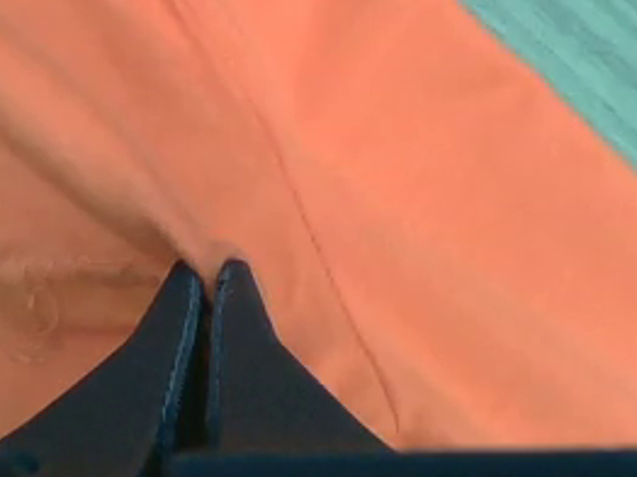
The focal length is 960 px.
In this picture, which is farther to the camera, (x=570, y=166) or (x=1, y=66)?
(x=570, y=166)

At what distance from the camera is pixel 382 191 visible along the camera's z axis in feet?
0.781

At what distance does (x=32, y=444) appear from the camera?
7.9cm

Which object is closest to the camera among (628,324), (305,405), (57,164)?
(305,405)

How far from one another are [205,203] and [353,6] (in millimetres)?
63

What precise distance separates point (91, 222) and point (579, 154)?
0.417ft

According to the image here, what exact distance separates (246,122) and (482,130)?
0.062 metres

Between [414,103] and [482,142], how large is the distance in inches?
0.81

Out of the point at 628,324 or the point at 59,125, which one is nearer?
the point at 59,125

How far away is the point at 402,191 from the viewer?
239 millimetres

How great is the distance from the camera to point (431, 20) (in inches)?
9.48

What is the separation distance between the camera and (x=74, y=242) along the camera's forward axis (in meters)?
0.210

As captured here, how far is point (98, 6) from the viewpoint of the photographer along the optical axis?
0.708 ft

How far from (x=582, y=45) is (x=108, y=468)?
8.51 inches

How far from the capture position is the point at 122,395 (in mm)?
92

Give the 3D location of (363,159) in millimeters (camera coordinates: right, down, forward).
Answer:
(11, -20, 237)

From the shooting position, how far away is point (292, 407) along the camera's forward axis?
0.295 ft

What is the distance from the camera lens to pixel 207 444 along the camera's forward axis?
0.084 meters

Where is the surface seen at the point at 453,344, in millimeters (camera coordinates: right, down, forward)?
(33, 26, 242)

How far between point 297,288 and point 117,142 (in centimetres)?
5.4

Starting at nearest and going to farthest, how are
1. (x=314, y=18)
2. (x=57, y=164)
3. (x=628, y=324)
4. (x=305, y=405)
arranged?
(x=305, y=405) < (x=57, y=164) < (x=314, y=18) < (x=628, y=324)

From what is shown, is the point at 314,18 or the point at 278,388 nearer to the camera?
the point at 278,388

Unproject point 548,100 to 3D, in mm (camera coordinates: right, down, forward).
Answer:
(59, -36, 250)
